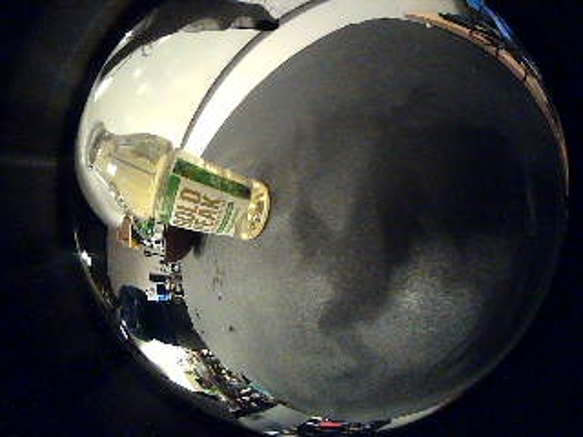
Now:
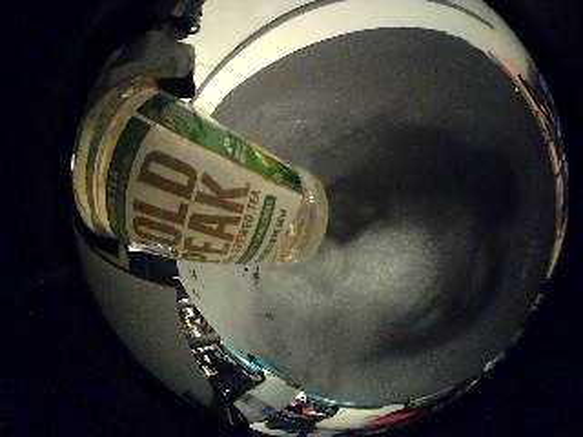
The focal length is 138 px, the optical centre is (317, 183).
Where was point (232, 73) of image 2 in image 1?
[199, 136]
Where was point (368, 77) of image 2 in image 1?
[275, 106]
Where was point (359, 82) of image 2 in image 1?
[269, 115]
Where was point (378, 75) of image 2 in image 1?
[282, 101]
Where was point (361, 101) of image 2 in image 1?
[267, 131]
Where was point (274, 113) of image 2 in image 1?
[222, 165]
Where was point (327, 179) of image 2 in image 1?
hidden
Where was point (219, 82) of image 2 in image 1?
[192, 146]
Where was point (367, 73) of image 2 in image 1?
[275, 103]
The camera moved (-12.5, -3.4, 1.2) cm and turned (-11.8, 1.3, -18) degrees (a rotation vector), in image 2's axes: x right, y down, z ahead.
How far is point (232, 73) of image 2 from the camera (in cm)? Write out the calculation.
Match in image 1: (199, 136)
Lens distortion: too large to triangulate
Depth by eye ≈ 49.4 cm
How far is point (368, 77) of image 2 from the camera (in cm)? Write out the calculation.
Match in image 1: (275, 106)
Lens distortion: too large to triangulate
Depth by eye ≈ 20.6 cm
